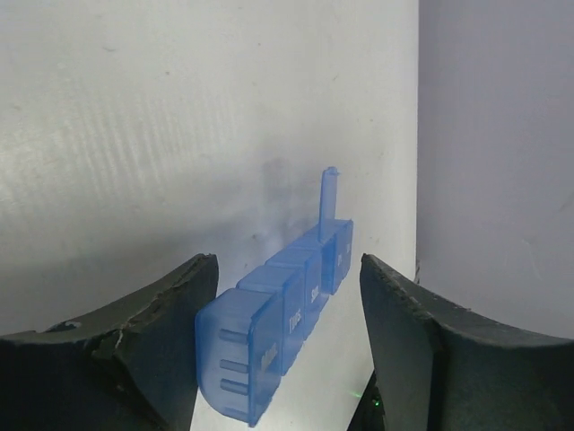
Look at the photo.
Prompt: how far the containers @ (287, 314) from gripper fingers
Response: 22 mm.

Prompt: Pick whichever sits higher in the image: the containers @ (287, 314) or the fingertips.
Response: The fingertips.

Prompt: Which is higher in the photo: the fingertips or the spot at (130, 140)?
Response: The spot at (130, 140).

